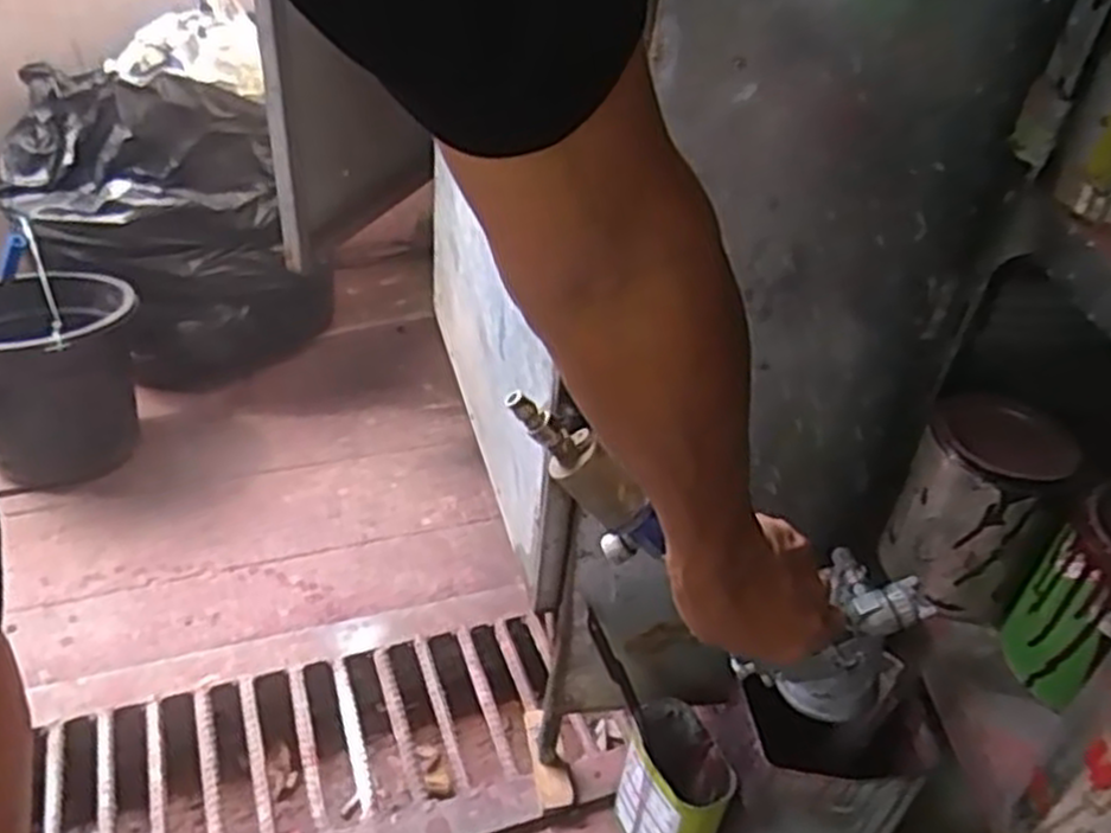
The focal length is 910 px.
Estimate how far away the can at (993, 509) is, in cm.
64.6
